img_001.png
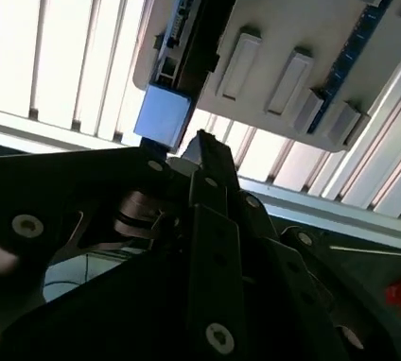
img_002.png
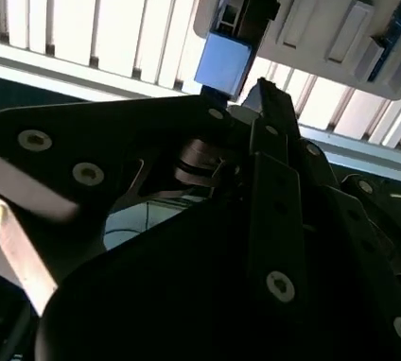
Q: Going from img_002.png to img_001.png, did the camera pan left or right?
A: right
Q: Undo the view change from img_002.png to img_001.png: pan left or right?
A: left
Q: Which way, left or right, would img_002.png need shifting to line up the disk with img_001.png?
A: left
